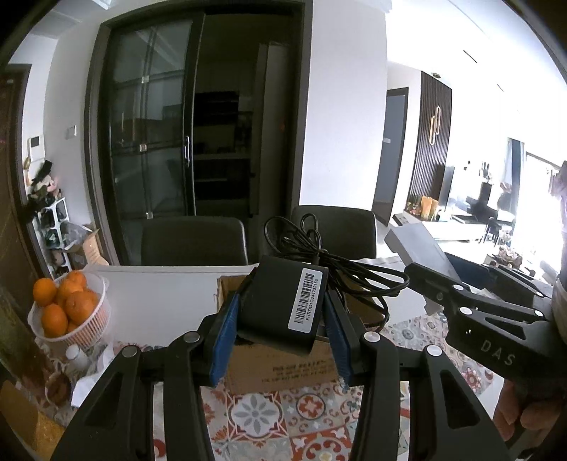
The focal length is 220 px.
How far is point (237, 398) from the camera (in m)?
0.290
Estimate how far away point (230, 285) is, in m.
0.354
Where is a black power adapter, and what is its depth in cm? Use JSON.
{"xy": [280, 305], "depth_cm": 10.9}
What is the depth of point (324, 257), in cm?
14.5
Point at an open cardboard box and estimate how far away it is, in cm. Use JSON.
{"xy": [276, 369], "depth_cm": 26.4}
